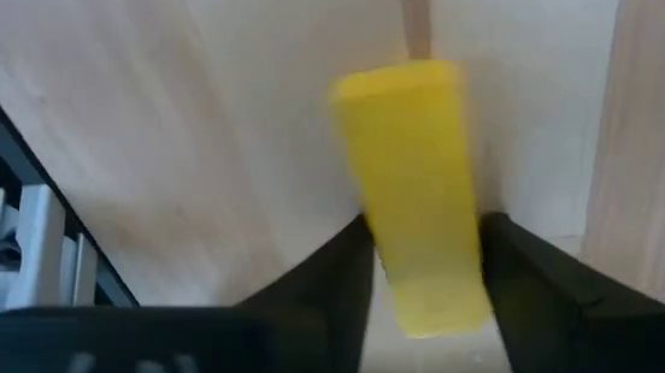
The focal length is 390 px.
(1) Quick check: width of the yellow block?
A: 0.047 meters B: 0.023 meters
Solution: B
